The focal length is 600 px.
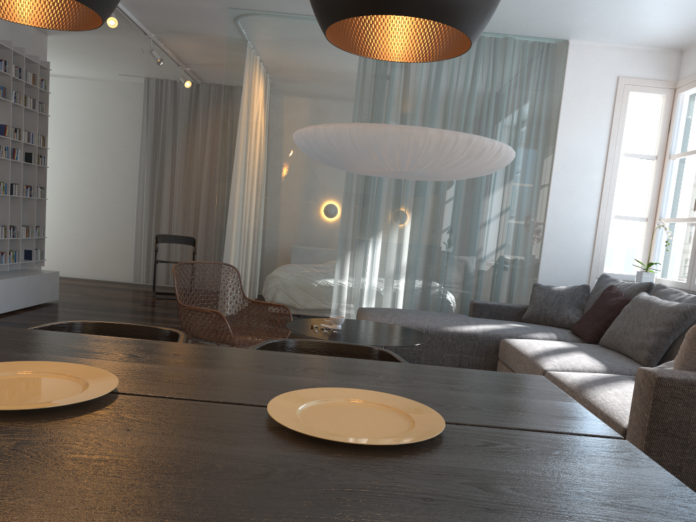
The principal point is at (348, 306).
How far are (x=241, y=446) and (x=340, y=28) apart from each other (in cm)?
85

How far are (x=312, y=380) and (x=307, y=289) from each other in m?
3.86

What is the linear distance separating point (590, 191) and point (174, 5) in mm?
3887

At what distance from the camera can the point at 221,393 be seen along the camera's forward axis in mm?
1309

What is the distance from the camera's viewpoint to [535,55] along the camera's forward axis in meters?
5.05

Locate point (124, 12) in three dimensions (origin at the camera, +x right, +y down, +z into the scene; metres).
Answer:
(-1.97, -2.58, 5.29)

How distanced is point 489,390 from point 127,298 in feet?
20.7

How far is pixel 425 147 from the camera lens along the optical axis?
11.1ft

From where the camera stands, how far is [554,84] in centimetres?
508

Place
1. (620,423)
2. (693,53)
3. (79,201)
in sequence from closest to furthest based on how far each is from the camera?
(620,423) → (693,53) → (79,201)

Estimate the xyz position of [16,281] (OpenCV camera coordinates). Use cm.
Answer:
(-308, -23, 558)

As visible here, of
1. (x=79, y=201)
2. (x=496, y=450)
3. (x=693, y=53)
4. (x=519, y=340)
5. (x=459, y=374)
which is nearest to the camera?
(x=496, y=450)

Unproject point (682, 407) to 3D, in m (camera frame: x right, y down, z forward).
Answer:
(1.17, 0.36, 2.11)

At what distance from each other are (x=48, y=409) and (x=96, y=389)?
117 mm

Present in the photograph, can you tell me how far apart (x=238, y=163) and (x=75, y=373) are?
4109 millimetres

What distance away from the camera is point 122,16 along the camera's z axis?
18.1ft

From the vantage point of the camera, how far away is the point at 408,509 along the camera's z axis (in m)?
0.84

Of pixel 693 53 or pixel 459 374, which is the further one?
pixel 693 53

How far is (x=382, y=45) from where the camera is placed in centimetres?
127

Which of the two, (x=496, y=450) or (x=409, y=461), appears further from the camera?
(x=496, y=450)

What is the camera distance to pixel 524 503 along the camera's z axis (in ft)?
2.92

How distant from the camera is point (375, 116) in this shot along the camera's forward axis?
512cm

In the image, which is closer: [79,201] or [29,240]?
[29,240]
